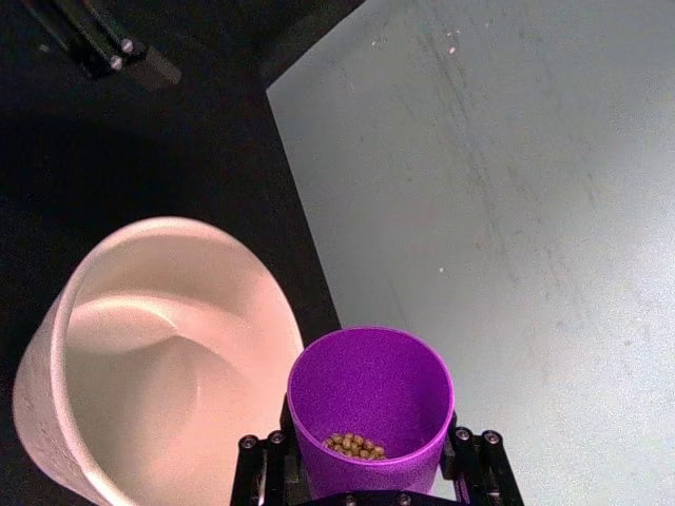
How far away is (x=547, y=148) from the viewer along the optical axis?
23.89 inches

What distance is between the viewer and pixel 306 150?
803mm

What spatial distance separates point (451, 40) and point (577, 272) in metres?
0.41

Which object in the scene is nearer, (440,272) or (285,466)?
(285,466)

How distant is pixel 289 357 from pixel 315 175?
1.947 feet

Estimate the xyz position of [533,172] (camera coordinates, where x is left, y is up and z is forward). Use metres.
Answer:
(-0.293, 0.121, 0.616)

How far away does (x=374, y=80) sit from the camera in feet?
2.40

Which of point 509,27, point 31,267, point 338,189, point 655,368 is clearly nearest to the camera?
point 31,267

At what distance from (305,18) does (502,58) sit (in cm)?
32.0

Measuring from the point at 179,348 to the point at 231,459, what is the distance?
7.3 cm

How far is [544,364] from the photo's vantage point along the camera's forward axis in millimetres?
613

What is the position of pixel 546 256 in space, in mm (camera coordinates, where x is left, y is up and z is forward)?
(-310, -5, 610)

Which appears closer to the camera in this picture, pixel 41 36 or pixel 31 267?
pixel 31 267

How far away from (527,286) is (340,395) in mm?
544

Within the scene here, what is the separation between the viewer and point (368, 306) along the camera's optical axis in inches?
29.42

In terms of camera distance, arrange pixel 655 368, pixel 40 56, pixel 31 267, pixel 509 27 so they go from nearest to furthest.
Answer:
pixel 31 267 → pixel 40 56 → pixel 655 368 → pixel 509 27

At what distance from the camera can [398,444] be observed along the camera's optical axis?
0.16 m

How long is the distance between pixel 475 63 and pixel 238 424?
64.1 centimetres

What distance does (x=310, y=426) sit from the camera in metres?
0.16

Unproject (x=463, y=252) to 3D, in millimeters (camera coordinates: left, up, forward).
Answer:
(-203, 2, 666)

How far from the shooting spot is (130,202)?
0.27m

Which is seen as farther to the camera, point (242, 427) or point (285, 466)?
point (242, 427)

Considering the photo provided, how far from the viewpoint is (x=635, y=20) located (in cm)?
55.6
